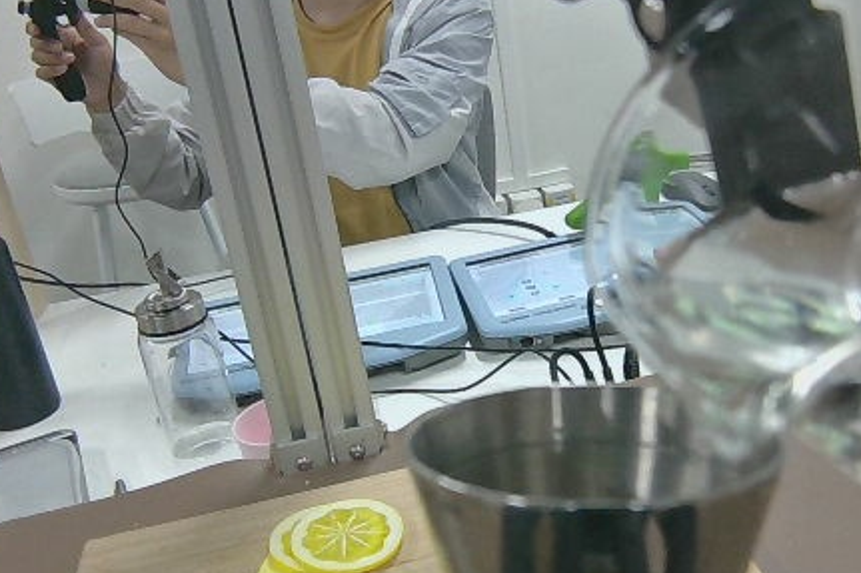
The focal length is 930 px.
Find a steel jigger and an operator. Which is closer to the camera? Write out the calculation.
Steel jigger: pixel (584, 566), depth ≈ 10.1 cm
Operator: pixel (356, 46), depth ≈ 135.0 cm
Compare the depths: 10.1 < 135.0
Closer: steel jigger
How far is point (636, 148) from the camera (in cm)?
12.5
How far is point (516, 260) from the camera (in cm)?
107.3
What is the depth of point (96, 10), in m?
1.061
